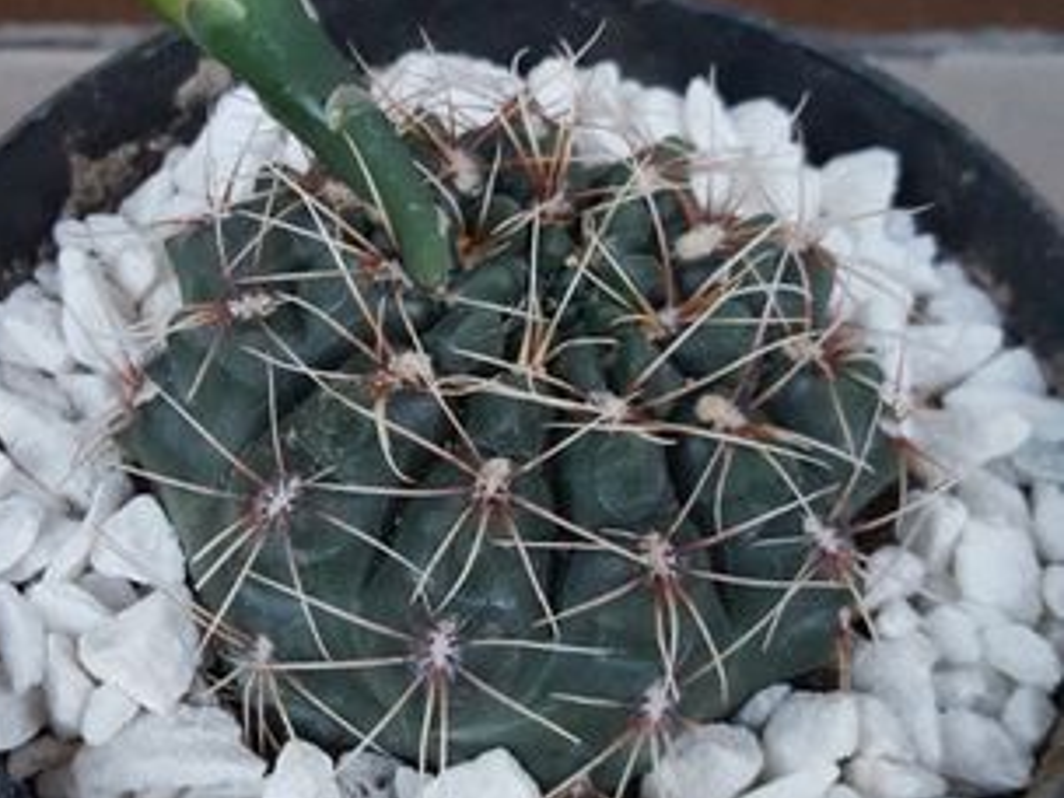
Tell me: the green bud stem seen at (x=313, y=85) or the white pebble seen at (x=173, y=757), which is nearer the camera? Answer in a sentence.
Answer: Weighing the green bud stem seen at (x=313, y=85) against the white pebble seen at (x=173, y=757) for camera distance, the nearer is the green bud stem.
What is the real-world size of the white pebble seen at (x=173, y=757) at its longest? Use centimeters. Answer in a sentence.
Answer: From one end to the other, the white pebble seen at (x=173, y=757) is roughly 1.7 cm.
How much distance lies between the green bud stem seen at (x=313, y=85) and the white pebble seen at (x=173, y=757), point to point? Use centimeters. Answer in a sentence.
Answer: Going straight from the green bud stem seen at (x=313, y=85) to the white pebble seen at (x=173, y=757) covers 6.9 cm.
